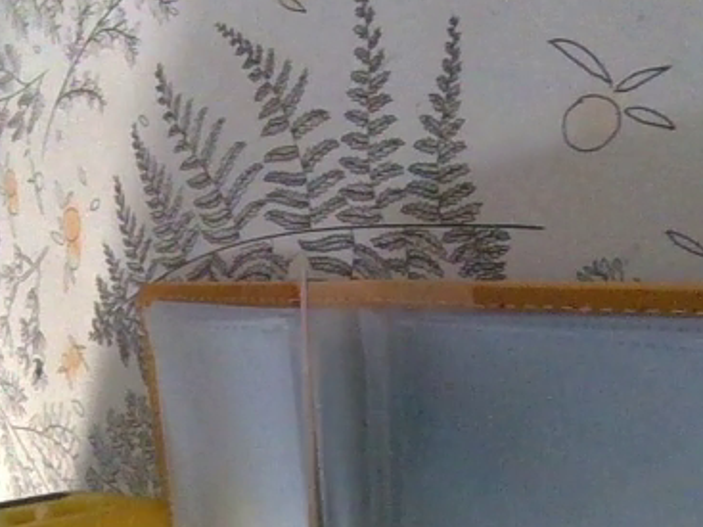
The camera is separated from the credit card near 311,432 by fourteen centimetres.
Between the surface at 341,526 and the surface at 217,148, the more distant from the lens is the surface at 217,148.
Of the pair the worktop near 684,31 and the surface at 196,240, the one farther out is the surface at 196,240.
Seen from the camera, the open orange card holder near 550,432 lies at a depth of eleven centimetres.
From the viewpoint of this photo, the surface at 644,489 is nine centimetres away.
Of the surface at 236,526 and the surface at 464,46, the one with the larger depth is the surface at 236,526.
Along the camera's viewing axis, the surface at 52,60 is twenty-four centimetres out.
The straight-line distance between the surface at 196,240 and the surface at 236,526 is seven centimetres.
